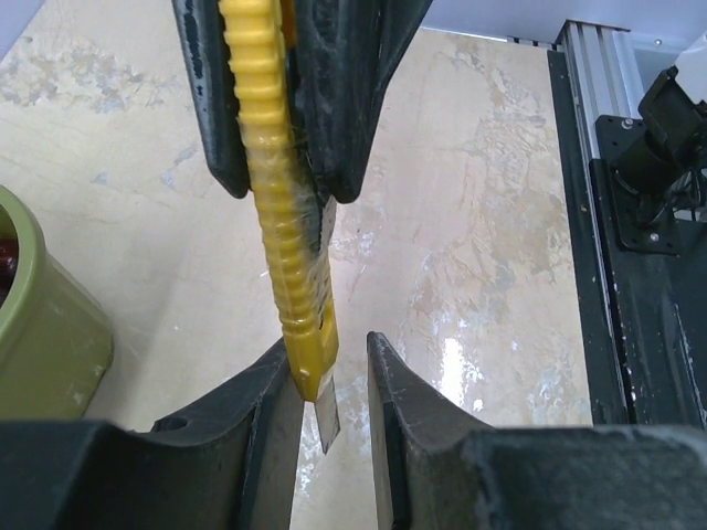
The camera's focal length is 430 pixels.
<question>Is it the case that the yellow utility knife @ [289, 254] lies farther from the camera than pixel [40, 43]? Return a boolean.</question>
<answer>False</answer>
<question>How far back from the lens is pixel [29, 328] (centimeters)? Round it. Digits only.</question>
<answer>25</answer>
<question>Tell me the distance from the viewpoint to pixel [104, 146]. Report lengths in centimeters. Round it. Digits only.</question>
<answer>48</answer>
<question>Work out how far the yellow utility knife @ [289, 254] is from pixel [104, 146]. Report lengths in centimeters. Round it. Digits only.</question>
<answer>50</answer>
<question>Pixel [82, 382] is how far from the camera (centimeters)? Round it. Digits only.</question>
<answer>33</answer>
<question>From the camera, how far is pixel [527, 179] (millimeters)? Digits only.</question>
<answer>513</answer>
